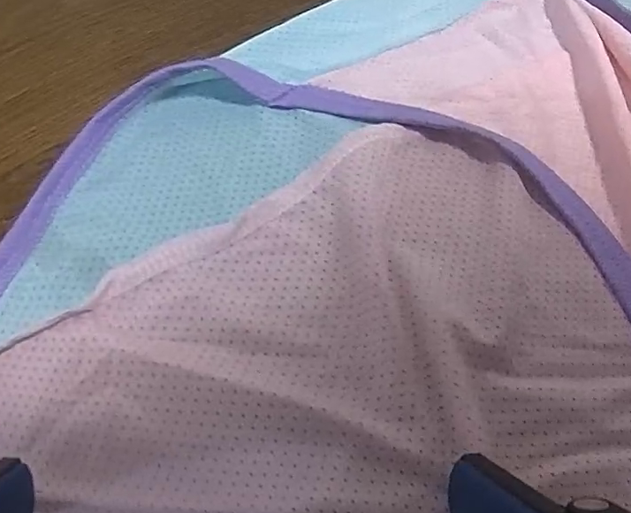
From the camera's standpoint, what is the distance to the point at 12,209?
206mm

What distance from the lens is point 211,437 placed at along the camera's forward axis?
0.526ft

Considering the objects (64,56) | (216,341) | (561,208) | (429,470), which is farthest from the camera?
(64,56)

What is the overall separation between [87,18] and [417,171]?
171mm

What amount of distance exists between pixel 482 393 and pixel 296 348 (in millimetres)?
51

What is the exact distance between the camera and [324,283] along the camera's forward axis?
0.612ft

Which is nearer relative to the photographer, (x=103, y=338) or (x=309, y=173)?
(x=103, y=338)

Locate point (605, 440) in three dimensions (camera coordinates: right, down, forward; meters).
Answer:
(0.079, 0.047, 0.159)

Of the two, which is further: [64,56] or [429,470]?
[64,56]

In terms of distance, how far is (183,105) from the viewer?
0.755ft

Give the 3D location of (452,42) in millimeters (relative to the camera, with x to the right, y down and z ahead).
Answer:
(57, -87, 254)

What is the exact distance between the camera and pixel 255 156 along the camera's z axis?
21.6cm

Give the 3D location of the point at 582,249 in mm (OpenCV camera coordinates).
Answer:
(84, -3, 195)

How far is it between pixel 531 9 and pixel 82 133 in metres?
0.201

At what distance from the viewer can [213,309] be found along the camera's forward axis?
7.14 inches

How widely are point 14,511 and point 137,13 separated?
0.744 feet

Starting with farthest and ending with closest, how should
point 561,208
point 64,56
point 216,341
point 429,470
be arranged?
1. point 64,56
2. point 561,208
3. point 216,341
4. point 429,470

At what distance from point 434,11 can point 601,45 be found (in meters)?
0.076

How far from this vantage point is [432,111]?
0.748ft

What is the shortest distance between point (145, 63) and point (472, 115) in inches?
5.08

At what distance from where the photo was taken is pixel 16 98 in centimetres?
24.1

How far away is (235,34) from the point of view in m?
0.262

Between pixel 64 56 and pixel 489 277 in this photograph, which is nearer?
pixel 489 277
